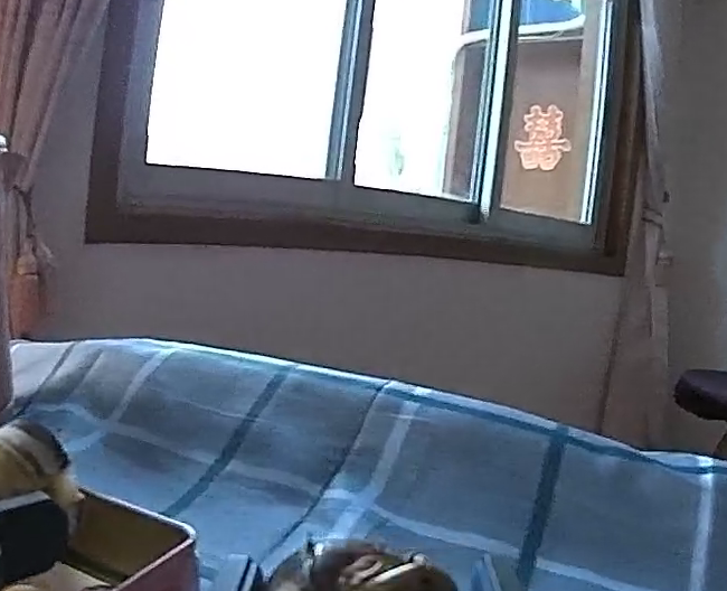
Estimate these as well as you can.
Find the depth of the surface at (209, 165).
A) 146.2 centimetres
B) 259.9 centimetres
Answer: A) 146.2 centimetres
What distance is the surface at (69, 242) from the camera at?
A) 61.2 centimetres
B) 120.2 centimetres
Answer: B) 120.2 centimetres
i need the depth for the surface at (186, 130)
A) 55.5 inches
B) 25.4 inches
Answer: A) 55.5 inches
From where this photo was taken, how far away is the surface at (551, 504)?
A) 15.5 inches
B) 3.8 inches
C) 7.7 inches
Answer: A) 15.5 inches
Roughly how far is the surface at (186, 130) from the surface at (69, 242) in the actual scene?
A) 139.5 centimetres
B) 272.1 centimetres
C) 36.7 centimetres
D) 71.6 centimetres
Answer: C) 36.7 centimetres
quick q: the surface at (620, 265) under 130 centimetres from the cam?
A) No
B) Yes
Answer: A) No
